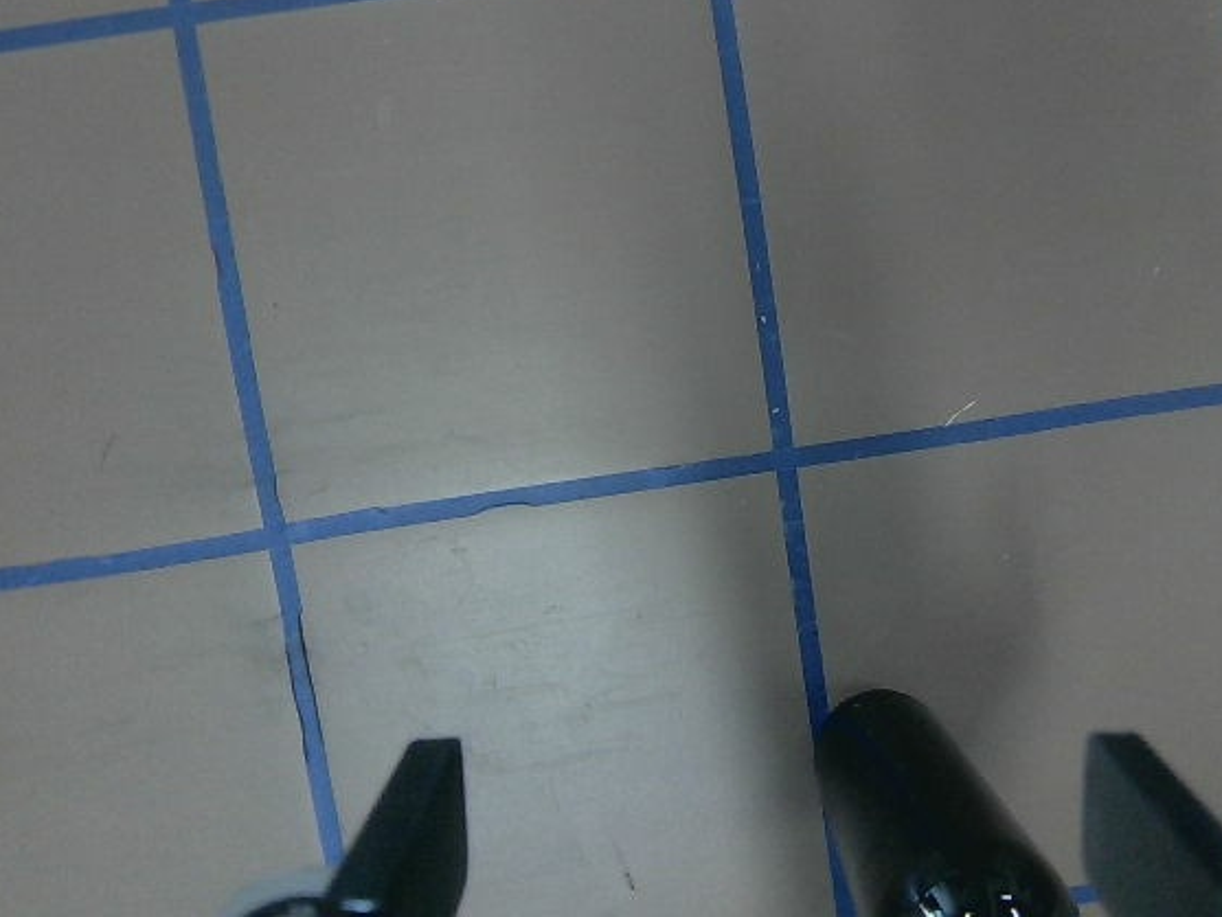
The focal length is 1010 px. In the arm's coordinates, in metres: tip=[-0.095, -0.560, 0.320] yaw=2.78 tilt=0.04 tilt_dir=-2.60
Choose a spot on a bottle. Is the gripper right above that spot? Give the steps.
Bottle: pixel (933, 845)
Where the gripper would land: (696, 468)
Offset right in the image: about 0.076 m
Offset up in the image: about -0.114 m
Image right, in the arm's axes = (cos(yaw), sin(yaw)) = (cos(2.78), sin(2.78)) = (-0.935, 0.354)
Image up, in the arm's axes = (-sin(yaw), cos(yaw)) = (-0.354, -0.935)
Move = offset right * image right + offset up * image up = 0.076 * (-0.935, 0.354) + (-0.114) * (-0.354, -0.935) = (-0.031, 0.133) m
Target = tip + move = (-0.095, -0.560) + (-0.031, 0.133) = (-0.126, -0.427) m
Distance to move = sqrt((-0.031)^2 + 0.133^2) = 0.137 m
Lined up (within 0.02 m)? 0.137 >= 0.02, so no
